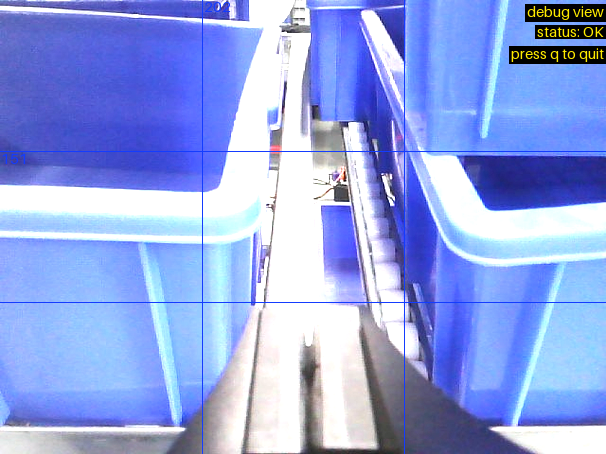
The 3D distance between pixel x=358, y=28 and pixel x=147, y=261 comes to 505 millimeters.
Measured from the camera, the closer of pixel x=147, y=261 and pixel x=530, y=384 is pixel x=147, y=261.
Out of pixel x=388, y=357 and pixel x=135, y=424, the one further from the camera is pixel x=135, y=424.
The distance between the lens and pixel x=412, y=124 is 290 millimeters.
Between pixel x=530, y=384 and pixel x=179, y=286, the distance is 186 millimeters.
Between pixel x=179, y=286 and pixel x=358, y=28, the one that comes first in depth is pixel x=179, y=286.
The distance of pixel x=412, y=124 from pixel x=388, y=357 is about 221 millimeters.
